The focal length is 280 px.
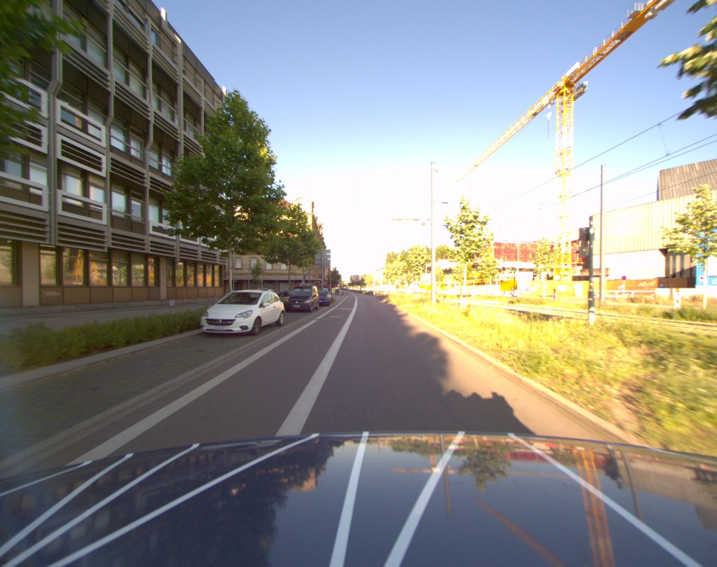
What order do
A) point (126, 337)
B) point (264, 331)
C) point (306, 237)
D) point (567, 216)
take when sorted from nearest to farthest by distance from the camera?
1. point (126, 337)
2. point (264, 331)
3. point (306, 237)
4. point (567, 216)

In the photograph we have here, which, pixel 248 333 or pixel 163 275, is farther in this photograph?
pixel 163 275

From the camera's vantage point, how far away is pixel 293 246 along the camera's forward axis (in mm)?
22300

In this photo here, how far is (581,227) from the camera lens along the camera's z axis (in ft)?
213

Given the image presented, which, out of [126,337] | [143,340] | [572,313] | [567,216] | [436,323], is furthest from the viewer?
[567,216]

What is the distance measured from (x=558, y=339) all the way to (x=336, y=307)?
1908 centimetres

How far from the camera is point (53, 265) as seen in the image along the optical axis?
1558cm

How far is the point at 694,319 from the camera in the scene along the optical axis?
11.4 meters

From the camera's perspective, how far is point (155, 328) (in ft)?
27.0

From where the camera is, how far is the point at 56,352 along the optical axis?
5.81 metres

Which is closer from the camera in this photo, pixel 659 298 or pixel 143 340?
pixel 143 340

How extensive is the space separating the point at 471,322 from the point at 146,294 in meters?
20.0

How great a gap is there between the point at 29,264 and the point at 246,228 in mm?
9567

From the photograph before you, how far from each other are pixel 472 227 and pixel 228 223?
11.2m

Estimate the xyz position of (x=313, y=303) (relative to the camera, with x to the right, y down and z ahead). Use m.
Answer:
(-3.03, 1.38, 19.33)

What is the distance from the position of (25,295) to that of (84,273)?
2802mm

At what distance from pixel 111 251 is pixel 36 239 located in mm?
3521

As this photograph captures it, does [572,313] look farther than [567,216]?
No

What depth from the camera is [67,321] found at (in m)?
12.3

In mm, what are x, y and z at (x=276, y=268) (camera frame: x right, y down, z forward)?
(-15911, -2799, 55995)

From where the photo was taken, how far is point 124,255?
17899mm

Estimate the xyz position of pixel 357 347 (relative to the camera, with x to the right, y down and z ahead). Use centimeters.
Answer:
(-1, 179, 792)

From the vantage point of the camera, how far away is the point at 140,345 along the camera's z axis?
775 cm
